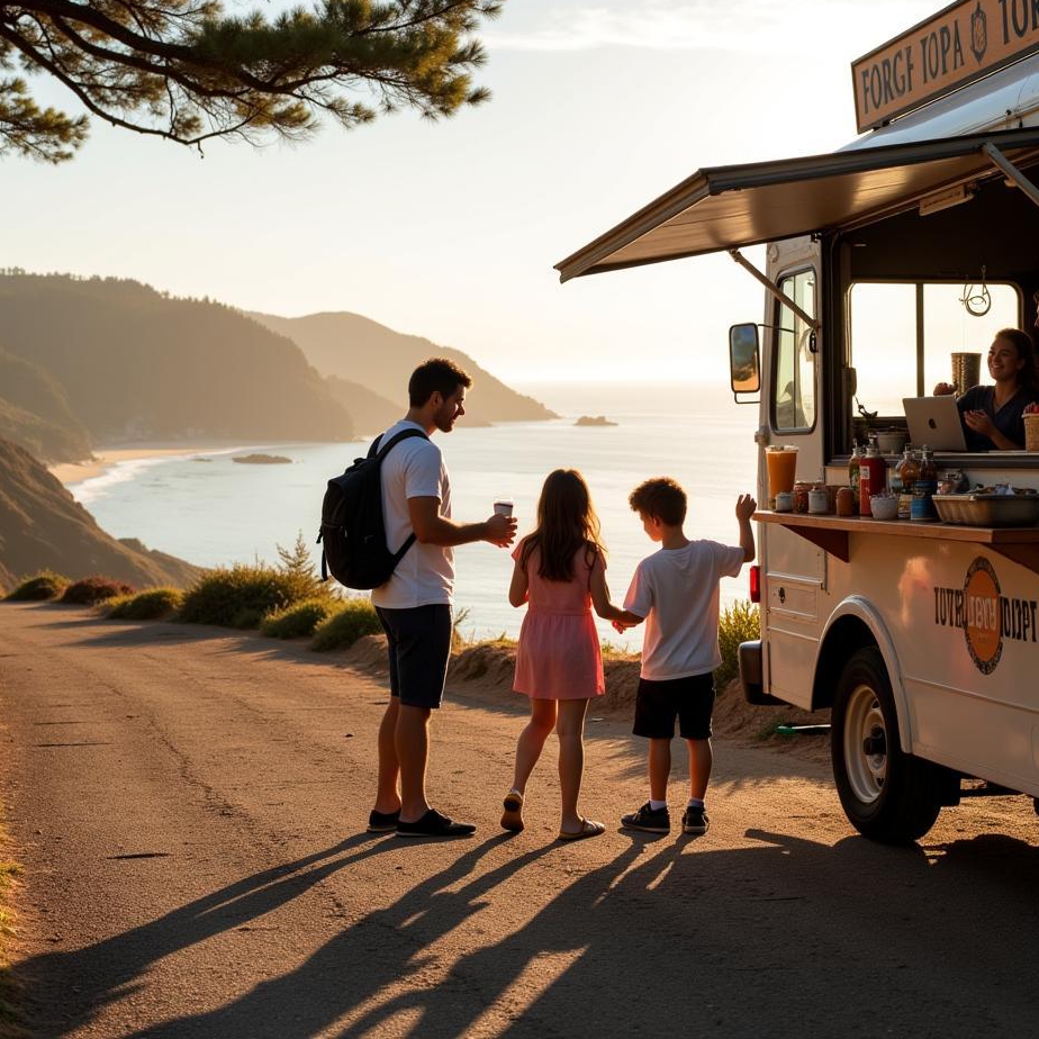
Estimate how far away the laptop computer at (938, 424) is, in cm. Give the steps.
Edge pixels: (906, 424), (961, 424)
Actual span ≈ 23.3 cm
Apparent span = 961 − 906 = 55 px
Focal length ≈ 1560 px
Distance = focal length × actual span / apparent span = 1560 × 23.3 / 55 = 660.9 cm
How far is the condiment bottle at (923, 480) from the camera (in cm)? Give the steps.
Edge pixels: (924, 449), (922, 521)
Actual span ≈ 27.4 cm
Apparent span = √((924 − 922)² + (521 − 449)²) = 72 px
Distance = focal length × actual span / apparent span = 1560 × 27.4 / 72 = 593.7 cm
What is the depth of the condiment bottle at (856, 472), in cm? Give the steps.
Edge pixels: (858, 440), (853, 498)
Actual span ≈ 24.8 cm
Apparent span = √((858 − 853)² + (498 − 440)²) = 58 px
Distance = focal length × actual span / apparent span = 1560 × 24.8 / 58 = 667.0 cm
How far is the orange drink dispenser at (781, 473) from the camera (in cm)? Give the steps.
Edge pixels: (774, 446), (774, 507)
Actual span ≈ 29.6 cm
Apparent span = 507 − 446 = 61 px
Distance = focal length × actual span / apparent span = 1560 × 29.6 / 61 = 757.0 cm
